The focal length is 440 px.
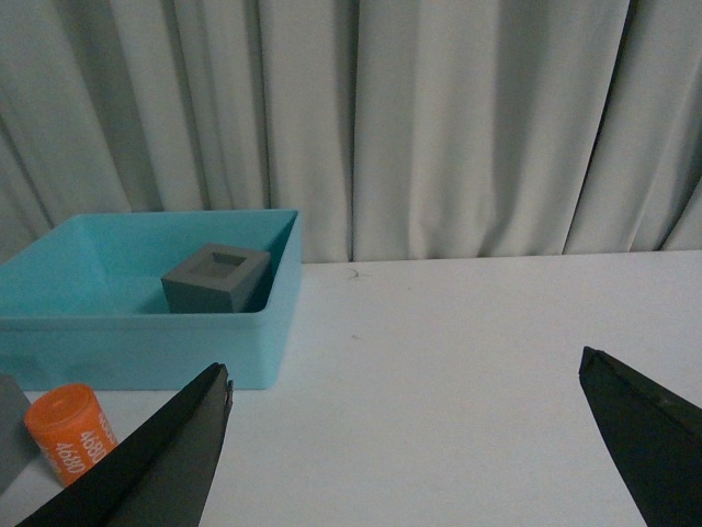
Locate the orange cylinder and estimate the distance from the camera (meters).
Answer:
(70, 434), 0.323 meters

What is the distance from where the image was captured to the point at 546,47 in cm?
50.6

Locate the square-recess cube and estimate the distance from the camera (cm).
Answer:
(217, 277), 49.7 cm

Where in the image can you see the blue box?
(132, 350)

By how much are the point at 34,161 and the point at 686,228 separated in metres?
0.927

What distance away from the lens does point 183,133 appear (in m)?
0.560

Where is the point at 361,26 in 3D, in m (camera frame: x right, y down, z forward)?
(0.011, -0.270, 0.484)

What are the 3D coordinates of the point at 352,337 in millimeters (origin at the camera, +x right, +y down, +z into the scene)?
(1, 82, 521)

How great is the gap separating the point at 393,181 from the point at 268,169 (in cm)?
17.0

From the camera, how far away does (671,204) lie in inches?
25.19

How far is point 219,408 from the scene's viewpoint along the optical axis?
0.309 ft

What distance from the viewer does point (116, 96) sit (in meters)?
0.550

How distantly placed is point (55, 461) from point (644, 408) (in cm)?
40.0

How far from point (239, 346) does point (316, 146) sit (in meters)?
0.285

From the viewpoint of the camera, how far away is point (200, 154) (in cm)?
58.6

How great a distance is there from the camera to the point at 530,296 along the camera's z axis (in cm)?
58.6

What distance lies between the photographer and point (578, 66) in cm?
51.6

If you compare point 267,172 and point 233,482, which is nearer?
point 233,482

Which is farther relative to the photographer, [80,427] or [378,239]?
[378,239]
